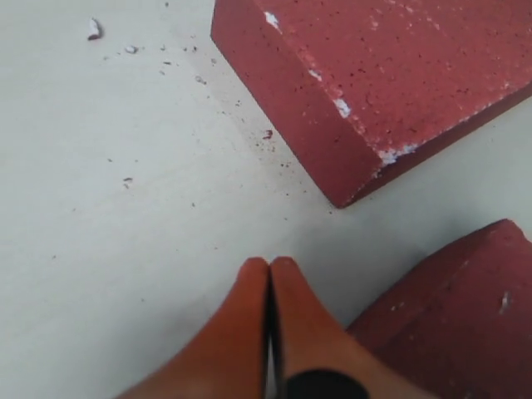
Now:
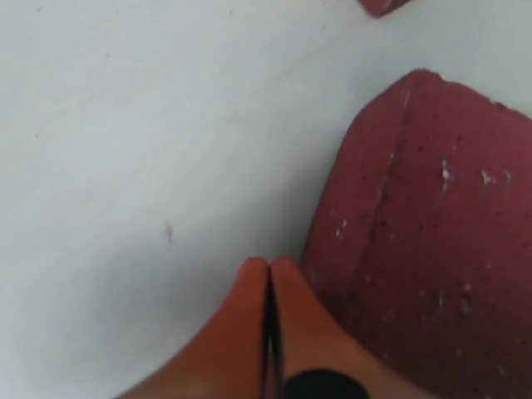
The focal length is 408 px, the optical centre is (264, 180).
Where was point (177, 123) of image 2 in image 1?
[123, 328]
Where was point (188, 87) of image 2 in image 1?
[142, 286]
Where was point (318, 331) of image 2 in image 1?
on the gripper
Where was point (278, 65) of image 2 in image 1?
[242, 259]
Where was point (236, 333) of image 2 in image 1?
on the gripper
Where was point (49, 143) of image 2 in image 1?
out of view
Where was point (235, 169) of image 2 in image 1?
hidden
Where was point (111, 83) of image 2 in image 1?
[60, 284]
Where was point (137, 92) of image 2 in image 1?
[86, 293]
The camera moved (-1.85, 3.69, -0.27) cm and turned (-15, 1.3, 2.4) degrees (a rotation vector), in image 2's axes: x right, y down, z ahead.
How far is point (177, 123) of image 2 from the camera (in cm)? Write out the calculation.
Same point in image 1: (123, 328)
Lens distortion: small
Without the rotation = (123, 328) rotated by (15, -1.3, -2.4) degrees = (125, 221)
Disparity in y = 221 - 123 = 98 px
Pixels from centre = 221 - 180 = 41 px
Depth = (focal length * move down - pixels from centre * move ahead) / disparity = (408 * 3.69 - 41 * (-0.27)) / 98 = (1505.52 - (-11.07)) / 98 = 1516.59 / 98 = 15.5 cm
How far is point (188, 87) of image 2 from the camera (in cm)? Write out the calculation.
Same point in image 1: (142, 286)
Lens distortion: small
Without the rotation = (142, 286) rotated by (15, -1.3, -2.4) degrees = (138, 182)
Disparity in y = 182 - 87 = 95 px
Pixels from centre = 182 - 180 = 2 px
Depth = (focal length * move down - pixels from centre * move ahead) / disparity = (408 * 3.69 - 2 * (-0.27)) / 95 = (1505.52 - (-0.54)) / 95 = 1506.06 / 95 = 15.9 cm
